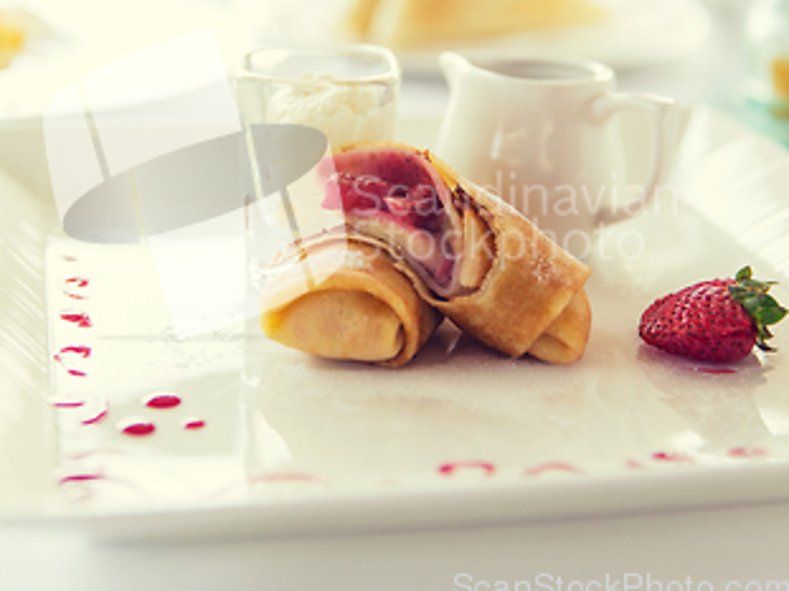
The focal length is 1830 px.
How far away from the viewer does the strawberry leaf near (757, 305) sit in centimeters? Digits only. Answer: 52
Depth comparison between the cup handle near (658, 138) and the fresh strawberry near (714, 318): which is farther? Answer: cup handle
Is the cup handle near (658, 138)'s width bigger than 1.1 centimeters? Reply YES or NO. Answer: YES
